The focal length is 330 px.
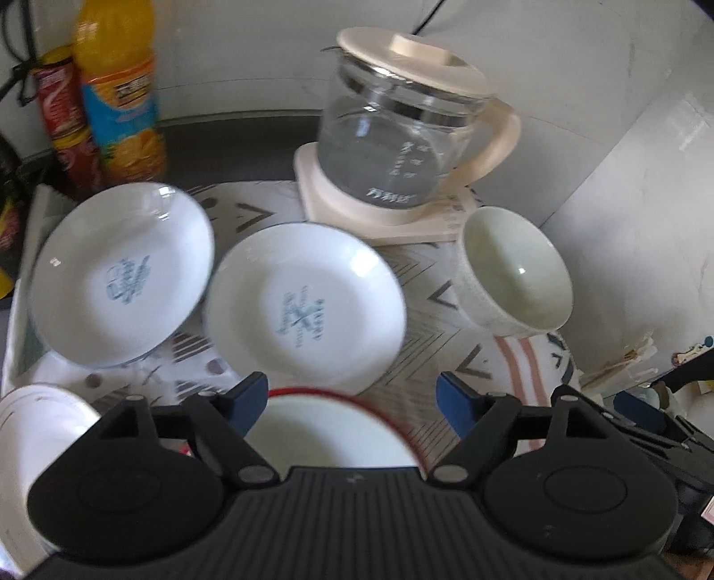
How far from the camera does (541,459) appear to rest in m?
0.059

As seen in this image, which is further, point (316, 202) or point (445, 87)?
point (316, 202)

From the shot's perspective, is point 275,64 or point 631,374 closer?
point 275,64

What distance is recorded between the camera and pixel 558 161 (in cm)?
63.9

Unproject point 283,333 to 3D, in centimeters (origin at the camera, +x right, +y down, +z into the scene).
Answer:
(-6.3, 3.2, 30.0)

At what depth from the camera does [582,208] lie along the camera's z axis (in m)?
0.774

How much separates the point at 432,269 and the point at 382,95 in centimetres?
20.5

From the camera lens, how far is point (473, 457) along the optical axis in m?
0.065

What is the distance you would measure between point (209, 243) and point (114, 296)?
0.119 metres

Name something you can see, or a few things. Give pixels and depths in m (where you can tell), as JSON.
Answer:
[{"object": "red-rimmed bowl", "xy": [330, 428], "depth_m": 0.201}, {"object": "orange juice bottle", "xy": [120, 89], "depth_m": 0.204}, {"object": "flat white plate", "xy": [35, 441]}, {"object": "red can", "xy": [67, 120]}, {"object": "glass kettle", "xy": [401, 138]}, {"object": "white bowl", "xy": [517, 280], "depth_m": 0.377}]

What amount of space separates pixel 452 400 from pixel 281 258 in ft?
0.785

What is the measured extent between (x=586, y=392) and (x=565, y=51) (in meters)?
0.716

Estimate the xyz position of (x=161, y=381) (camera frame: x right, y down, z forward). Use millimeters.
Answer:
(-168, 73, 252)

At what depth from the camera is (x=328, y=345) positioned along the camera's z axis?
306 mm

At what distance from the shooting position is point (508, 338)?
0.360 meters

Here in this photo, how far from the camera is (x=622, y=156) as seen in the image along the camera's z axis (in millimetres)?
601

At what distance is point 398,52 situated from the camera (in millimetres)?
226
